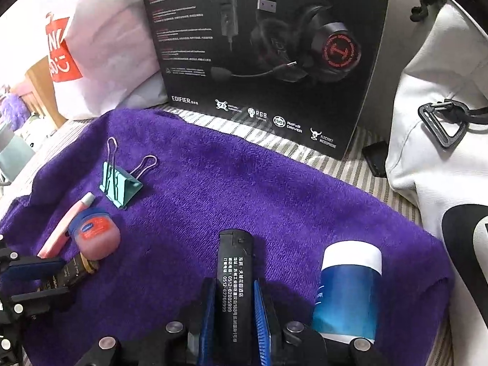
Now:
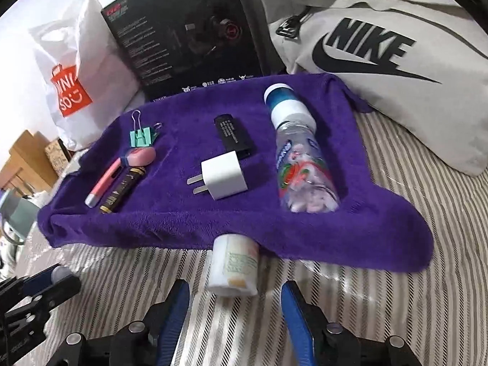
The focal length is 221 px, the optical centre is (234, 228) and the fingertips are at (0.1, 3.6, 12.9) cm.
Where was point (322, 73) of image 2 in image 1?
[440, 255]
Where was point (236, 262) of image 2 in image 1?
out of view
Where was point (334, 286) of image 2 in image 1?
out of view
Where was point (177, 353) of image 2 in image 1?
out of view
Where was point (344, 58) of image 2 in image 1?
[483, 276]
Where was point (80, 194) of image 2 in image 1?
[31, 232]
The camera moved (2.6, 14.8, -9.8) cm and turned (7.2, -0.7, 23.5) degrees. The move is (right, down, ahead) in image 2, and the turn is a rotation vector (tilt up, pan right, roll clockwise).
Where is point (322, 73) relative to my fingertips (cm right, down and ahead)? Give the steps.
Same point in image 1: (440, 255)
Lens distortion: too large to triangulate
Estimated depth ≈ 18.6 cm
Right of the camera ≈ 9.8 cm
Down from the camera ≈ -17.2 cm
From the fingertips = (right, down, depth) - fingertips = (9.8, -17.2, 18.6) - (0.1, 3.6, 12.9) = (9.7, -20.8, 5.7) cm
Between the fingers? no
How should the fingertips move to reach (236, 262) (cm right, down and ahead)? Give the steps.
Same point in image 1: out of view, so can't triangulate
Estimated depth ≈ 11.8 cm
Right of the camera = (x - centre x) · depth / focal length = (236 - 234) · 11.8 / 221 = 0.1 cm
Down from the camera = (y - centre y) · depth / focal length = (262 - 228) · 11.8 / 221 = 1.8 cm
From the fingertips = (right, down, depth) - fingertips = (0.1, 1.8, 11.8) - (0.1, 3.6, 12.9) = (0.0, -1.8, -1.1) cm
Between the fingers? no
